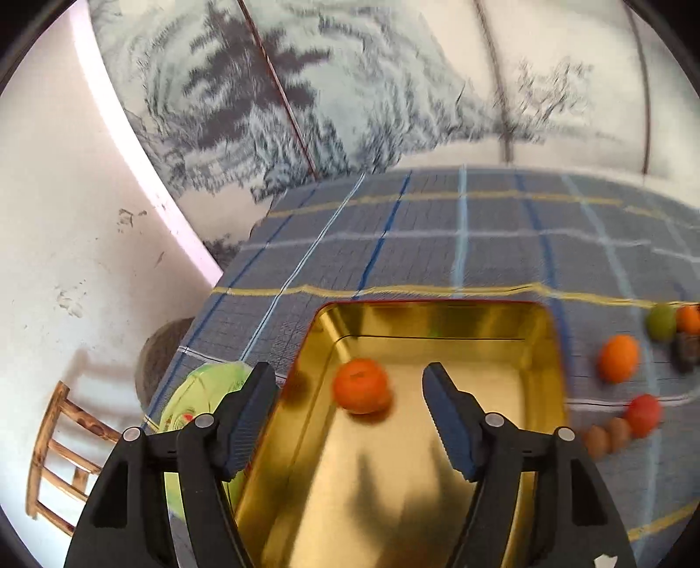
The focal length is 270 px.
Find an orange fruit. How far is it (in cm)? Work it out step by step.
Location: (361, 383)
Edge pixels: (333, 391), (387, 381)
Apparent size = √((387 − 333)² + (391 − 381)²) = 55 px
True size ≈ 3.9 cm
Depth = focal length × true size / apparent size = 270 × 3.9 / 55 = 19.1 cm
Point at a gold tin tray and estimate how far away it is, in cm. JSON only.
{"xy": [339, 490], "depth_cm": 15.5}
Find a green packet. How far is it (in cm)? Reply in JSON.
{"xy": [212, 381], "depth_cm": 18.1}
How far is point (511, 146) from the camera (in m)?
0.50
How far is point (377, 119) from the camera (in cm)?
51.8
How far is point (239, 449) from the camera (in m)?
0.07
